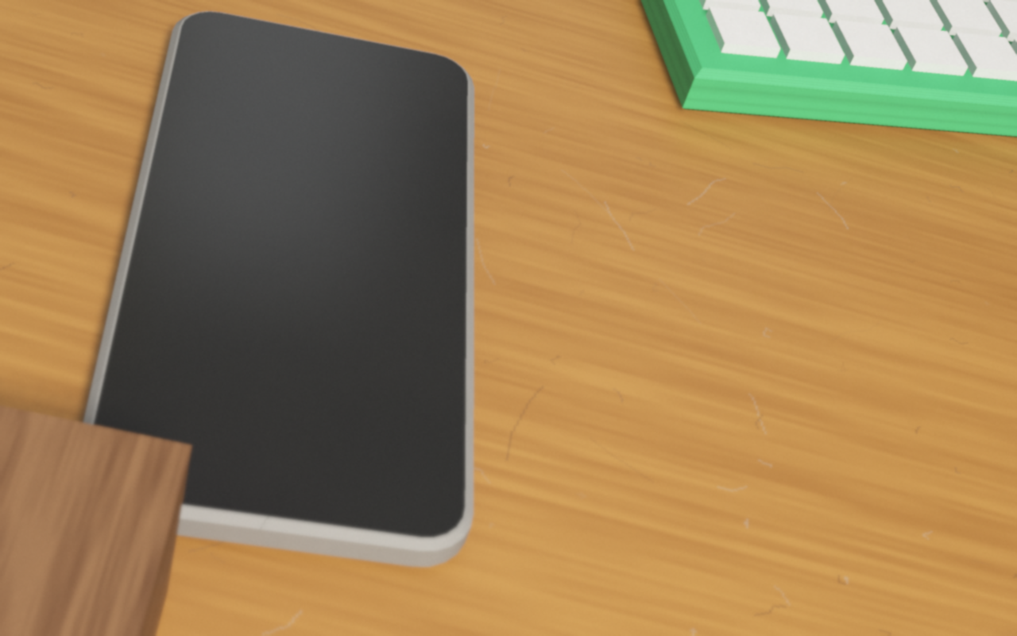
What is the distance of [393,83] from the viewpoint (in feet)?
1.27

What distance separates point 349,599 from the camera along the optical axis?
0.29 m

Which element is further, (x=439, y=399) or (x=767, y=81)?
(x=767, y=81)

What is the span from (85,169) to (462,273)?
87mm

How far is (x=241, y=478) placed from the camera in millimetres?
295

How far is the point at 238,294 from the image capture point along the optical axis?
328mm

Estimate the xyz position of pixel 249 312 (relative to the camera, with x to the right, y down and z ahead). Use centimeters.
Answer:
(-5.2, -0.1, 32.5)

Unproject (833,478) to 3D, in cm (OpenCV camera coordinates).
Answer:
(7.0, 3.4, 34.4)

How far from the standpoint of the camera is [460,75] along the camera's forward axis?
398 millimetres

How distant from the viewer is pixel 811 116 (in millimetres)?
432

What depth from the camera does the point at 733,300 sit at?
0.38 meters

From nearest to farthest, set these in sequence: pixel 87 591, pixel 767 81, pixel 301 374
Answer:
pixel 87 591, pixel 301 374, pixel 767 81

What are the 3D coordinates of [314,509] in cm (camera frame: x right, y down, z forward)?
(-3.6, 3.5, 29.5)

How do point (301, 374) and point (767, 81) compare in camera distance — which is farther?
point (767, 81)

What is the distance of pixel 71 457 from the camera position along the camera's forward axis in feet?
0.82

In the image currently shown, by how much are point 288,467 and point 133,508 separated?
0.06 m

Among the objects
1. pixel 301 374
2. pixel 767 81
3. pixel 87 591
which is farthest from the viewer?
pixel 767 81

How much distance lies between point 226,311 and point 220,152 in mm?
49

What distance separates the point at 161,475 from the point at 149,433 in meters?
0.05

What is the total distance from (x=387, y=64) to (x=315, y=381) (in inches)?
4.23

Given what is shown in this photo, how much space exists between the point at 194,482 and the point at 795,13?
0.763 feet

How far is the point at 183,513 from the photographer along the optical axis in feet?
0.94
